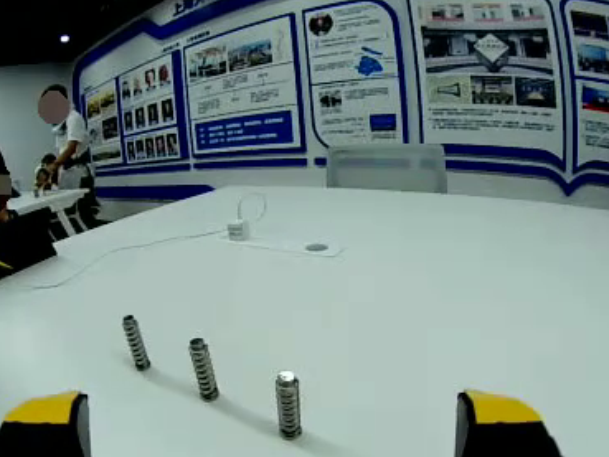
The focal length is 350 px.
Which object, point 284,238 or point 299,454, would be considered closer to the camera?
point 299,454

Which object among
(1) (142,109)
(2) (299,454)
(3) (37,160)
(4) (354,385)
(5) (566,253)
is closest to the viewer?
(2) (299,454)

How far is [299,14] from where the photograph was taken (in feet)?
7.17

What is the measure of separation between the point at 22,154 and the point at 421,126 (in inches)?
184.43

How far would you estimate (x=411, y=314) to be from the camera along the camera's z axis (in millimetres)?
380

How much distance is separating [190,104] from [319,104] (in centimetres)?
128.5

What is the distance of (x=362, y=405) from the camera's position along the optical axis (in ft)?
0.82

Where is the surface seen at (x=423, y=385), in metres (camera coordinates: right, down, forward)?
(0.104, 0.133, 0.264)

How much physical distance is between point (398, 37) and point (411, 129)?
2.030 feet

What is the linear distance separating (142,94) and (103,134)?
100.6 centimetres

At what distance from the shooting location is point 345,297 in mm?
432

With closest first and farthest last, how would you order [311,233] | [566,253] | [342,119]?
[566,253]
[311,233]
[342,119]

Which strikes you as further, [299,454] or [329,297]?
[329,297]

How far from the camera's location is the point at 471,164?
197.9cm

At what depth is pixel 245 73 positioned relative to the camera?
2.55 meters

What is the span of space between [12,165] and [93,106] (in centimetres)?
138.5

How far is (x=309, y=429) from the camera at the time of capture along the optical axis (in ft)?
0.75

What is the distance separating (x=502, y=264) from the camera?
1.596 feet

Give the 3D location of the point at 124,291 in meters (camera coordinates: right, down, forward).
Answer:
(-0.275, 0.097, 0.477)

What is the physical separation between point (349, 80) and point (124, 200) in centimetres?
307.7

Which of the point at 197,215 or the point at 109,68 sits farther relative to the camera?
the point at 109,68

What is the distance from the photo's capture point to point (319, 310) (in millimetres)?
404

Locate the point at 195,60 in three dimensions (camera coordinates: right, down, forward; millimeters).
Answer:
(-945, -1515, 2734)
